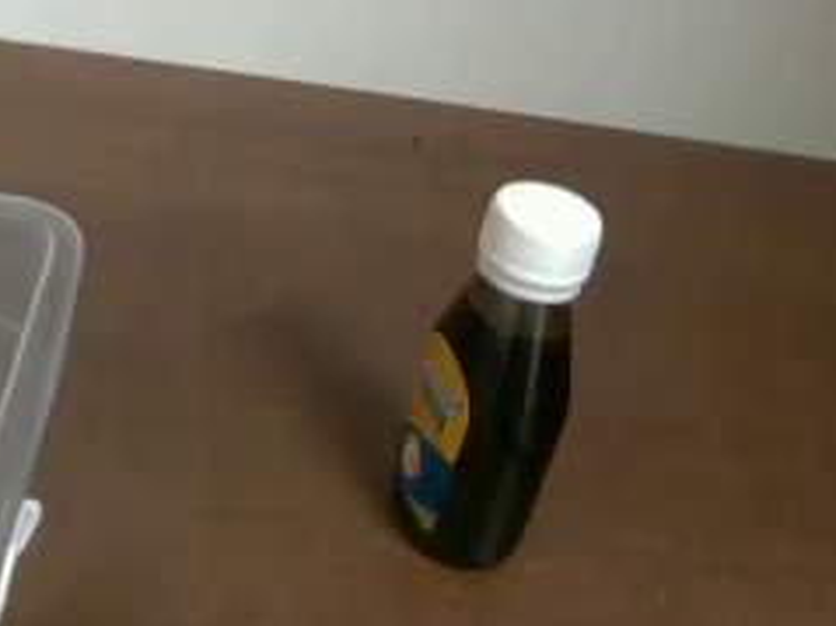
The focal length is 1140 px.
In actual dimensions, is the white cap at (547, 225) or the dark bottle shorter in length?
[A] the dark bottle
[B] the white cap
[B]
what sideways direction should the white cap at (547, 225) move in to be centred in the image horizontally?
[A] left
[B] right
[A]
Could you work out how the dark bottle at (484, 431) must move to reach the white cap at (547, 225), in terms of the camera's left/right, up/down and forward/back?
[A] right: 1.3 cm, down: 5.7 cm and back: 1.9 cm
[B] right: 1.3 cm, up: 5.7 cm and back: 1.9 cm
[B]
